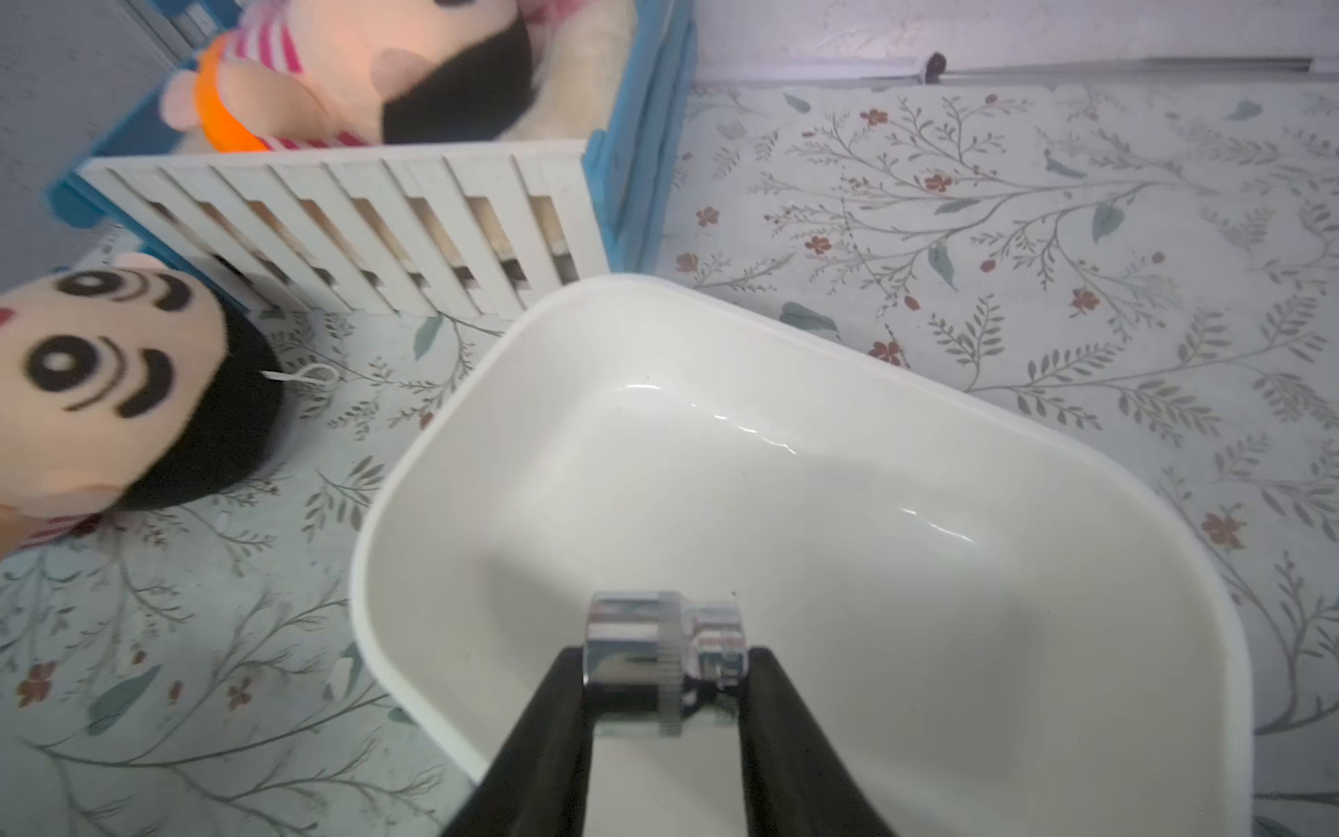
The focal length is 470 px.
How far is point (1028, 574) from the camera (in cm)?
18.1
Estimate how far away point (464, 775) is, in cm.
18.5
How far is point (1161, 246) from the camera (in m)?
0.26
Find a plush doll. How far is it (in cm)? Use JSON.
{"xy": [137, 393], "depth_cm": 20.0}
